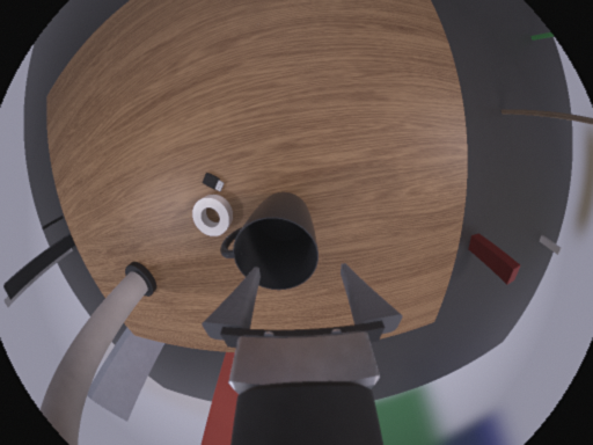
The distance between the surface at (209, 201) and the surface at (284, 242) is 12.6 cm.
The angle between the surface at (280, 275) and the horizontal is 89°.
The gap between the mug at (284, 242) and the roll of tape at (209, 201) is 1.9 cm.
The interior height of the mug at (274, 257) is 10.3 cm.
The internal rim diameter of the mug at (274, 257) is 8.2 cm.
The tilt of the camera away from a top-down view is 23°.
